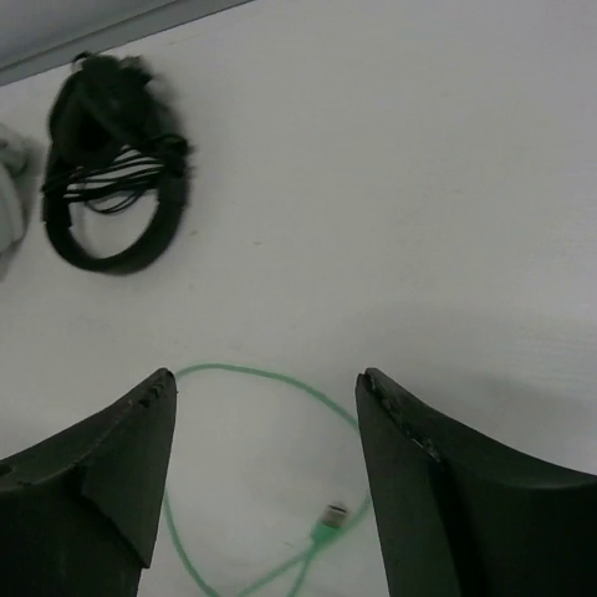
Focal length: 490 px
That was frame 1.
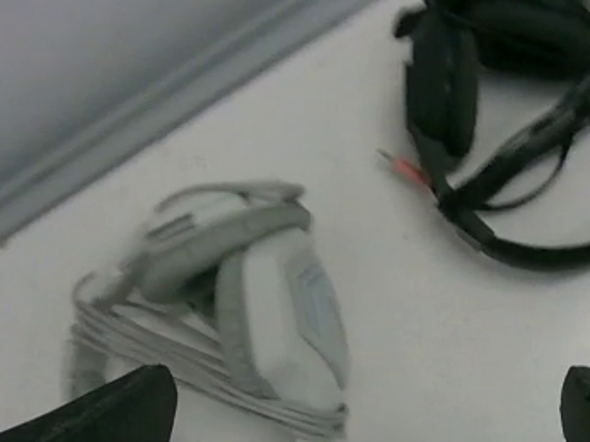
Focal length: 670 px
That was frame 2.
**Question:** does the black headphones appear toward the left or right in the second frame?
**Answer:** right

